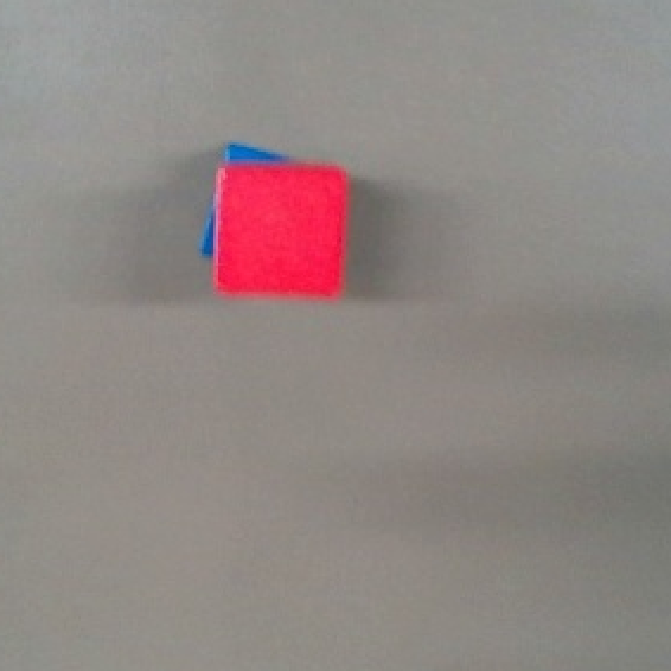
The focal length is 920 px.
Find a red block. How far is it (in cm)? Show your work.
Pixel: (280, 233)
Edges: (278, 295), (283, 165)
Apparent size = sqrt((283 - 278)^2 + (295 - 165)^2) = 130 px
Real size ≈ 5.0 cm
Distance from the camera = focal length * real size / apparent size = 920 * 5.0 / 130 = 35.4 cm
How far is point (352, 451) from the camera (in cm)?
47.7
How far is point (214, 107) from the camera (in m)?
0.433
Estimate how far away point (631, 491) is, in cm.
48.2
